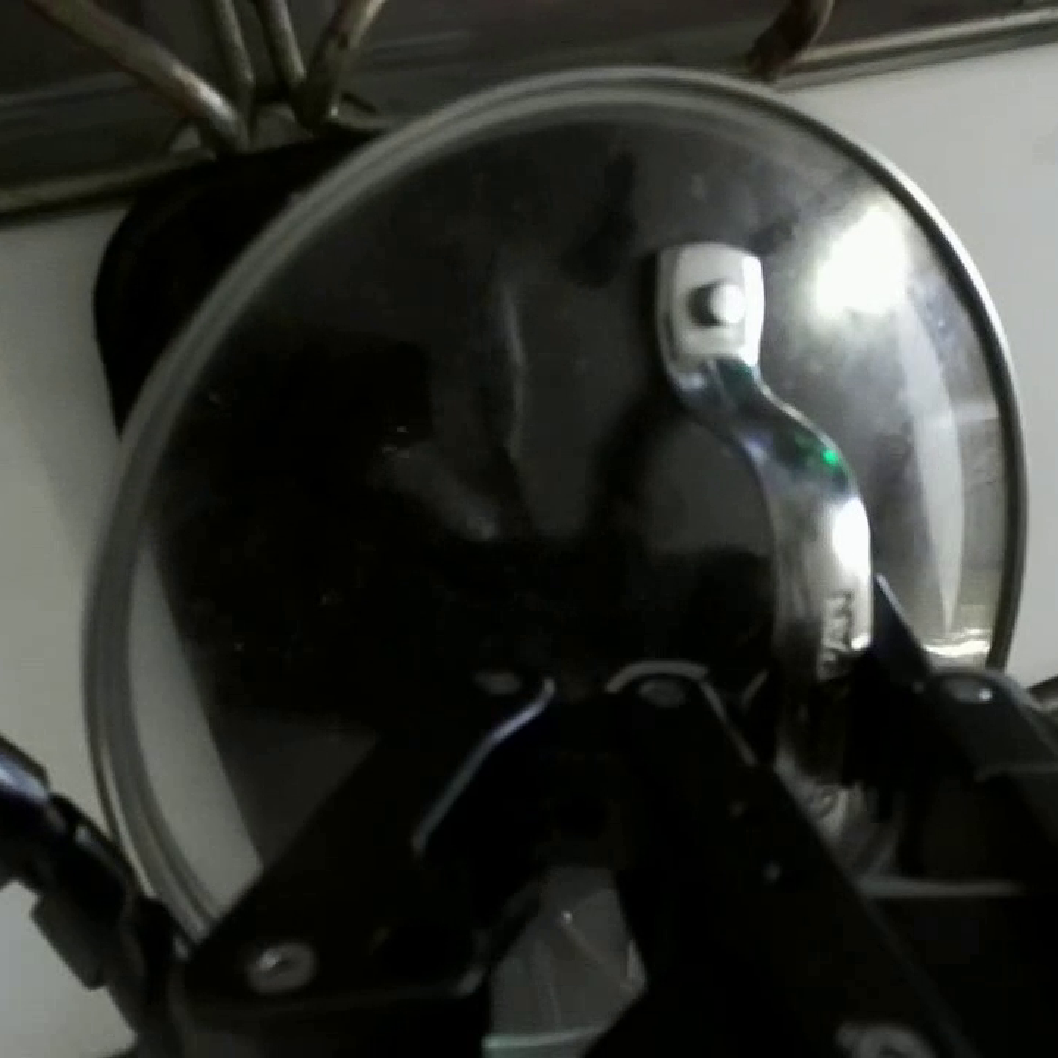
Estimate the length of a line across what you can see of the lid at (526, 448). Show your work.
Real size ≈ 15.9 cm
Edges: (93, 595), (981, 295)
Apparent size = √((981 - 93)² + (595 - 295)²) = 937 px
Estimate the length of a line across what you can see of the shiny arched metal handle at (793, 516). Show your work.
Real size ≈ 6.6 cm
Edges: (693, 244), (849, 669)
Apparent size = √((849 - 693)² + (669 - 244)²) = 453 px
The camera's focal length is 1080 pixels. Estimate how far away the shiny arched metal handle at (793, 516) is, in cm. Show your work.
Depth = focal length · real size / apparent size = 1080 · 6.6 / 453 = 15.7 cm
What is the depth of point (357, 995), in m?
0.083
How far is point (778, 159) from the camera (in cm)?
17.7
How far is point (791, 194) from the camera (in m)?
0.179
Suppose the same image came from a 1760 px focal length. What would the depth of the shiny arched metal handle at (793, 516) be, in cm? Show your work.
Depth = focal length · real size / apparent size = 1760 · 6.6 / 453 = 25.6 cm
